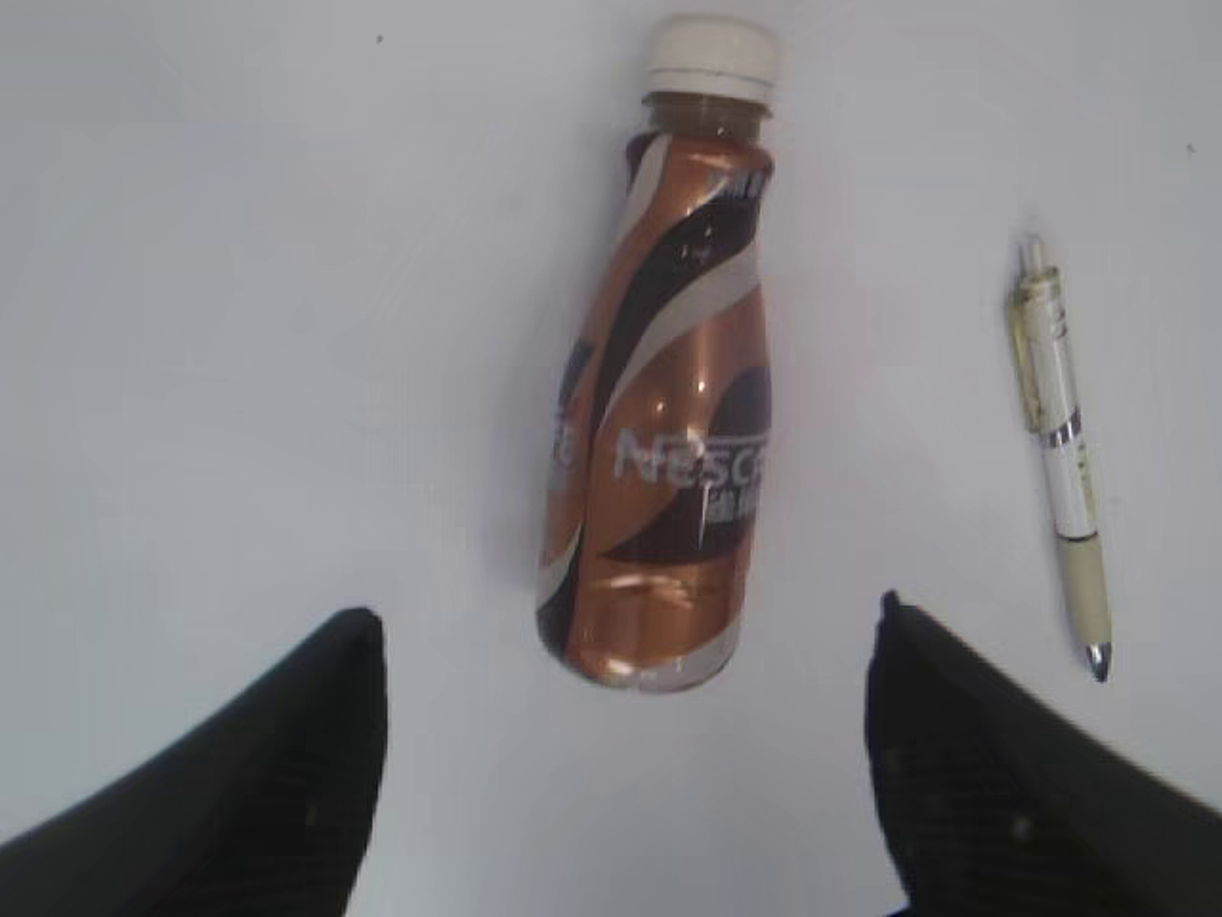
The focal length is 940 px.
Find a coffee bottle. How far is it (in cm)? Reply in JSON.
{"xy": [667, 413], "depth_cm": 22.4}
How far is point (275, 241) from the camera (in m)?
0.258
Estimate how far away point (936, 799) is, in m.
0.099
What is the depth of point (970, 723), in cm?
9.1
